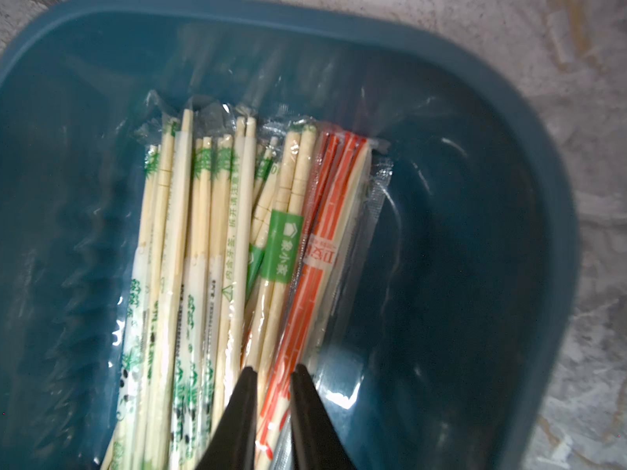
Compute the depth difference, the surface at <587, 159> minus the surface at <227, 440>. Answer in cm. Reply in plain English. 6.3 centimeters.
Distance of the surface at <120, 428> from the lens? Answer in cm. Reply in plain English. The camera is 10.7 centimeters from the surface at <120, 428>.
Depth of the surface at <154, 261> from the viewer? Answer in cm. Reply in plain English. About 10.2 centimeters.
What depth would a depth sensor at the camera report for the surface at <266, 411>? Answer in cm. Reply in plain English. Maybe 10.2 centimeters.
Guess how far the surface at <189, 244> is from the lens. Answer in cm. Reply in plain English. Approximately 10.3 centimeters.
